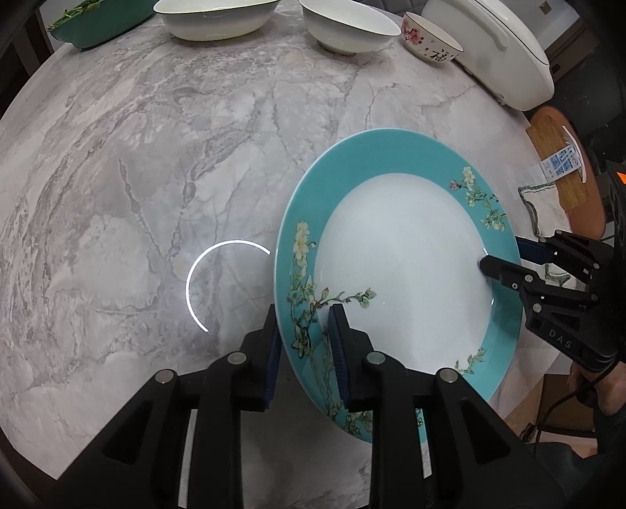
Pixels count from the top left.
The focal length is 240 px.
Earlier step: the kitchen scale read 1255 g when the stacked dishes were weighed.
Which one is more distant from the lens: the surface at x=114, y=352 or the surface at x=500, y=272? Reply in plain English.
Comparing the surface at x=500, y=272 and the surface at x=114, y=352, the more distant object is the surface at x=500, y=272.
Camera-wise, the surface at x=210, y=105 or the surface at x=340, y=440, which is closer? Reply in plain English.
Comparing the surface at x=210, y=105 and the surface at x=340, y=440, the smaller distance from the camera belongs to the surface at x=340, y=440.
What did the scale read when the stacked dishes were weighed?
The scale read 1255 g.
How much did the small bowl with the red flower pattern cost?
Can't tell from the photo.
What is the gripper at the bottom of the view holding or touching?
The edge of a plate, between its jaws.
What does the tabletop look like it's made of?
The tabletop looks like grey marble or a marble-patterned stone.
